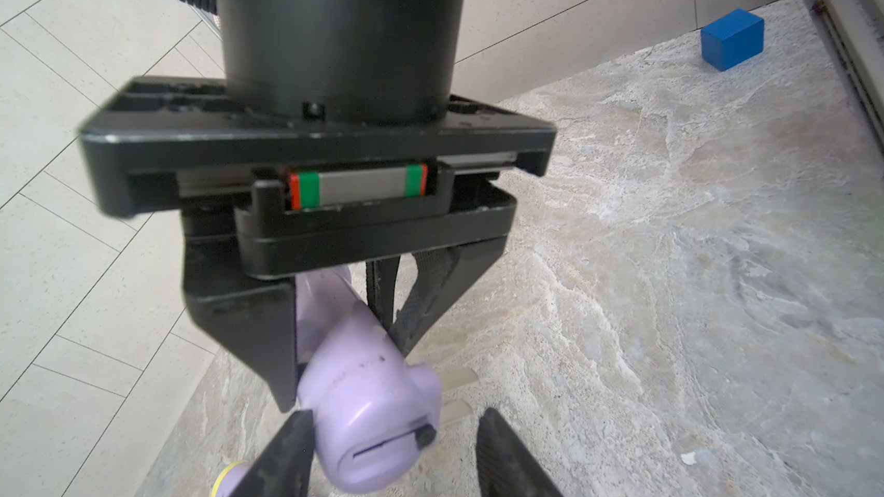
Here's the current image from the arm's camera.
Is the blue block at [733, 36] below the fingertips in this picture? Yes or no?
No
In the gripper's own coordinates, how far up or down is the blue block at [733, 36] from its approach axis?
Up by 8.8 cm
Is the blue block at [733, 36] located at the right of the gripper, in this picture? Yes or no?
Yes
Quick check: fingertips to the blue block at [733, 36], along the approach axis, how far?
26.4 cm
